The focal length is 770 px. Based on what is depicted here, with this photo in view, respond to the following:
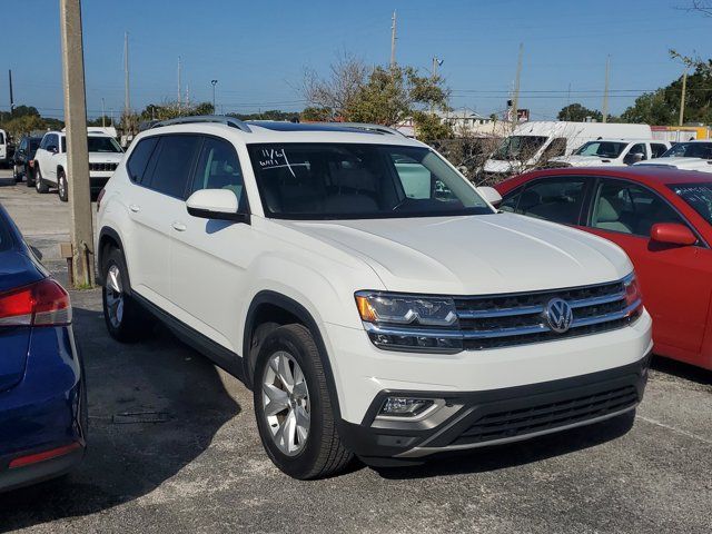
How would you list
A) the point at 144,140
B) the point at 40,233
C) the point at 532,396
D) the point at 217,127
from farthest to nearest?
the point at 40,233 → the point at 144,140 → the point at 217,127 → the point at 532,396

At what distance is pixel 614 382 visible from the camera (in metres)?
3.73

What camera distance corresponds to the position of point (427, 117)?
1677 cm

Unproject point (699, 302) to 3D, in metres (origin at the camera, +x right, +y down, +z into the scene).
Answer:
(2.33, 0.24, 5.21)

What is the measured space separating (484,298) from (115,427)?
247 centimetres

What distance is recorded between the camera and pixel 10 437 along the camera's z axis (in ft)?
9.82

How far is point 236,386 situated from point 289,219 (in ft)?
5.25

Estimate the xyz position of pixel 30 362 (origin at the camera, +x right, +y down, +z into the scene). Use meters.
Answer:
(-1.30, 0.38, 3.08)

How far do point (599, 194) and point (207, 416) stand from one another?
3.58 m

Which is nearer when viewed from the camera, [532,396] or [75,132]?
[532,396]

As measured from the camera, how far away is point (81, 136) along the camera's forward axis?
8188 mm

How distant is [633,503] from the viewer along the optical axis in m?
3.73

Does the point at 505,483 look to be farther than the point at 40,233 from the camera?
No

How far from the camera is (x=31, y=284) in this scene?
10.4 feet

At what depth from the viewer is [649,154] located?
23.9 meters

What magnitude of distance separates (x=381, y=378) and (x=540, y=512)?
1.06 meters

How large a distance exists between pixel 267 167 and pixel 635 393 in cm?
243

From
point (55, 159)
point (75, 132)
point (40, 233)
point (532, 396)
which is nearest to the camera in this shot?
point (532, 396)

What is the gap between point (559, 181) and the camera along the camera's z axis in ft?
21.7

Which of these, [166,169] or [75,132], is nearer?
[166,169]

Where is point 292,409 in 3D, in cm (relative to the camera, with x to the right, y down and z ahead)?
(-32, 72, 387)

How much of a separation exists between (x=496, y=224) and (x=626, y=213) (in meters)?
2.01

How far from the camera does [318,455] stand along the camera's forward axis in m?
3.63
